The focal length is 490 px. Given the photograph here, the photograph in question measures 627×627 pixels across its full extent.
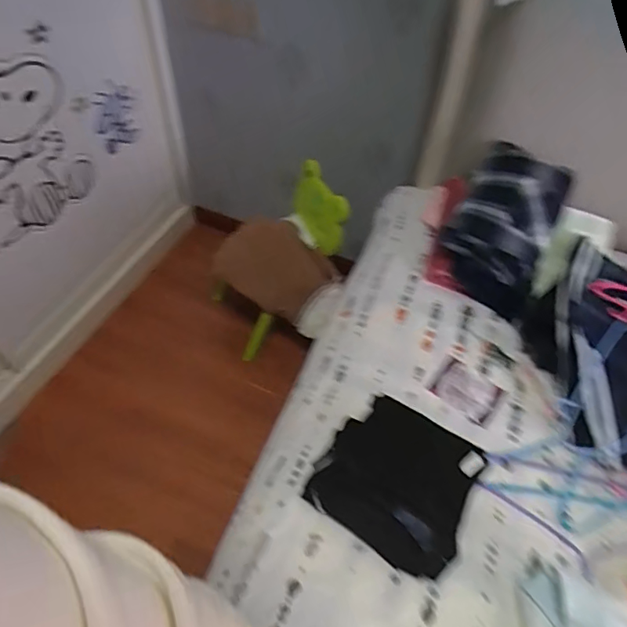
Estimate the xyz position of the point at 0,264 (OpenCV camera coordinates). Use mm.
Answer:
(-760, -119, 1190)

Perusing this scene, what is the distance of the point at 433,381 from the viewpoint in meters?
0.854

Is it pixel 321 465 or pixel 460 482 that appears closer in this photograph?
pixel 460 482

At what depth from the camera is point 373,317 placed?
3.080ft

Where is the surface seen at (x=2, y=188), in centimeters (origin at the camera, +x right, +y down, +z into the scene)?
(-69.5, -28.0, 109.7)

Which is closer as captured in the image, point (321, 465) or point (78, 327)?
point (321, 465)

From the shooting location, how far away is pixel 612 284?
0.858 metres

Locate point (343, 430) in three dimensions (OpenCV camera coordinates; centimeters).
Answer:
(4.7, 18.3, 76.4)

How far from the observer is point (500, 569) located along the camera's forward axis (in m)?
0.677

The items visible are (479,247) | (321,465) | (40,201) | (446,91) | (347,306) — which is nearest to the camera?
(321,465)

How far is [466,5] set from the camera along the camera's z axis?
3.160 ft

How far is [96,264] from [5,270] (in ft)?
1.042

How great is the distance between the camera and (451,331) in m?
0.912

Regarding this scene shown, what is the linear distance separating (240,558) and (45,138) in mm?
1064

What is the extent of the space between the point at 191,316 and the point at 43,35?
793 mm

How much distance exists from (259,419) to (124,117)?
948 mm

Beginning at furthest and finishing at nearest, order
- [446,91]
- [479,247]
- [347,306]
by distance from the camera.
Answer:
[446,91] > [347,306] > [479,247]

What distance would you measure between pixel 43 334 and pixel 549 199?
4.342 feet

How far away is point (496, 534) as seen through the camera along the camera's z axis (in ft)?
2.300

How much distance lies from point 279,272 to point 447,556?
978mm

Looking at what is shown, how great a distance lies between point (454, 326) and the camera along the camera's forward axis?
91.9 cm

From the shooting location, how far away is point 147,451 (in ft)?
4.473
